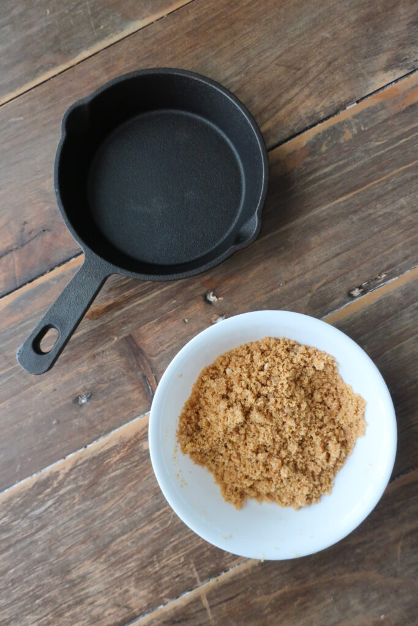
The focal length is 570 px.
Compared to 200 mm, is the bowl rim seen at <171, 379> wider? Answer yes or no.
no
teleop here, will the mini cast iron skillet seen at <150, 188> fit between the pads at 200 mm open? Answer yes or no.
yes
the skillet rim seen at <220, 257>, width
106 mm
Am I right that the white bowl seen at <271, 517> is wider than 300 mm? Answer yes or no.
no
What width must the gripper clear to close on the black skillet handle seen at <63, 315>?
16 mm
